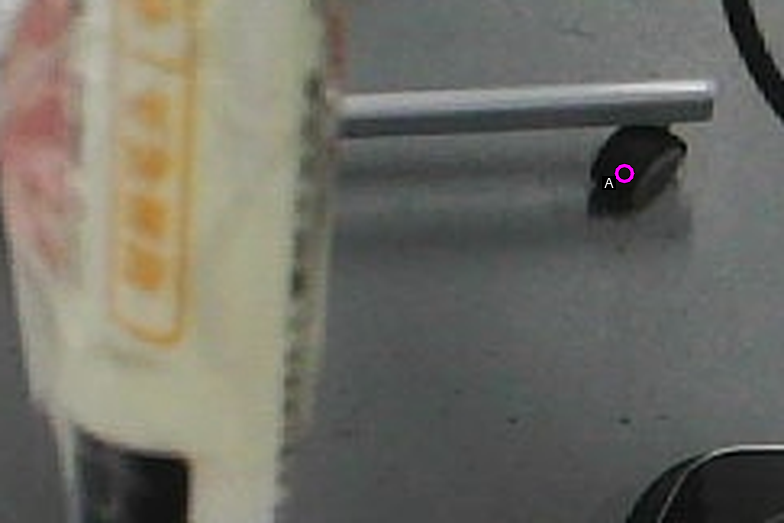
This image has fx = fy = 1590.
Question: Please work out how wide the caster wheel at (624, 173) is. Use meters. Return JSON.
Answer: {"value_m": 0.056}

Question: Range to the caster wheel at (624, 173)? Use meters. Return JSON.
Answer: {"value_m": 1.106}

